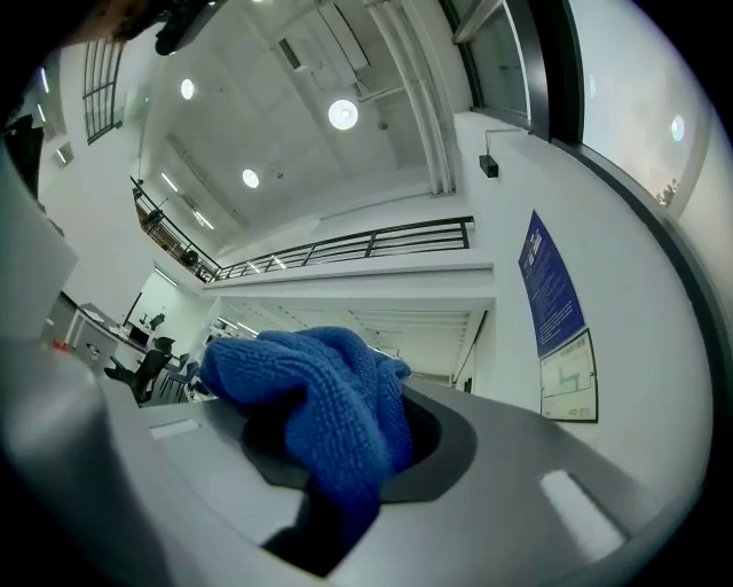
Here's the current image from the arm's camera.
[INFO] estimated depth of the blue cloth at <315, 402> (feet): 0.2
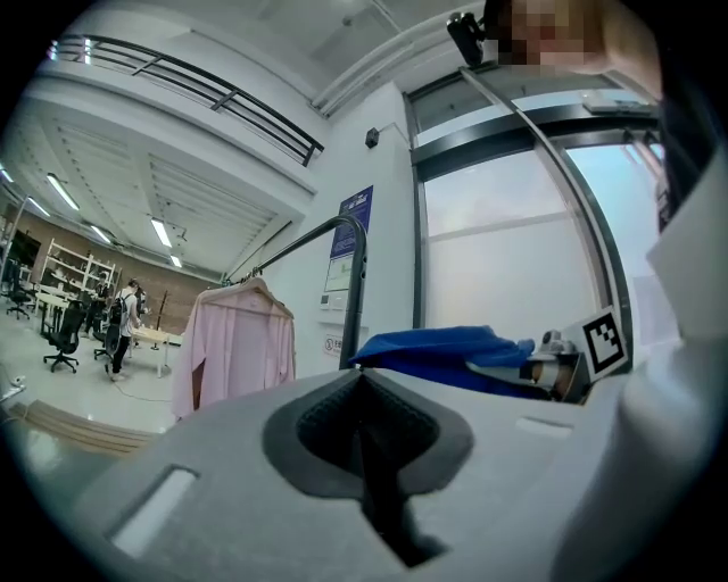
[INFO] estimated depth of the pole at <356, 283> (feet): 0.9
